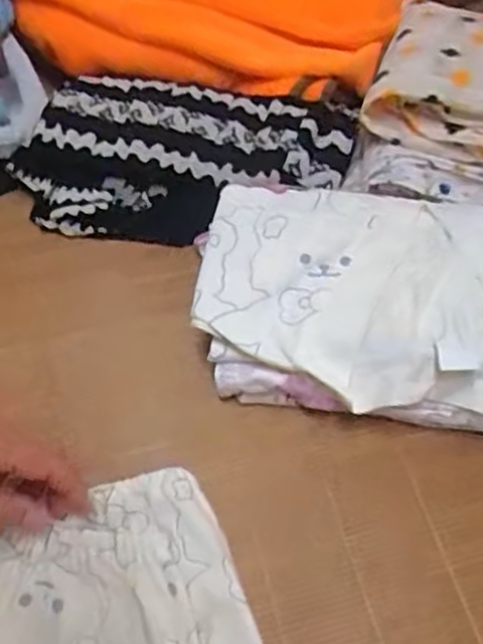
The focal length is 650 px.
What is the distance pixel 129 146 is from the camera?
0.621 m

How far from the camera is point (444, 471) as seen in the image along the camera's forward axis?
460mm

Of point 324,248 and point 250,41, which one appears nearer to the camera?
point 324,248

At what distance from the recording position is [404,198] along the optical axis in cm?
55.8

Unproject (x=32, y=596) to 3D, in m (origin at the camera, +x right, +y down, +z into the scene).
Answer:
(-0.131, 0.172, 0.391)

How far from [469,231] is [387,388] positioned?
160 mm

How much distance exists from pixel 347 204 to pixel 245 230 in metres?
0.090

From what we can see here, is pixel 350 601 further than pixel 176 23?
No

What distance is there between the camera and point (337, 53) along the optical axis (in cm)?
70.6

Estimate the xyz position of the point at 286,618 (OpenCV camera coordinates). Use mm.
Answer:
(29, 191, 400)

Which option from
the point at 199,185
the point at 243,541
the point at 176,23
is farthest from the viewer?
the point at 176,23

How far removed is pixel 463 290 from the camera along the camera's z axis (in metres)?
0.485

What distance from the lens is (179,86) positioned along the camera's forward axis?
669 mm

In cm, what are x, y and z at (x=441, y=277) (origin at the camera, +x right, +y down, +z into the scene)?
(14.7, -3.1, 49.3)

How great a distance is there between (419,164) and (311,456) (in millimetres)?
272

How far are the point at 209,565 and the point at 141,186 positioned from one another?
14.08 inches

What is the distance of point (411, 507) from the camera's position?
0.438m

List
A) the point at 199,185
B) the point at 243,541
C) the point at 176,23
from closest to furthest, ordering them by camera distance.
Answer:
the point at 243,541 < the point at 199,185 < the point at 176,23

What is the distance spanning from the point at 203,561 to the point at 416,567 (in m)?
0.139

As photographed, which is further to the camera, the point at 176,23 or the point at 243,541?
the point at 176,23

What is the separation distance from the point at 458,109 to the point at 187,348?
0.976 ft

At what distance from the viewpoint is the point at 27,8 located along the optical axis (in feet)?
2.277

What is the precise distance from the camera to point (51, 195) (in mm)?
619
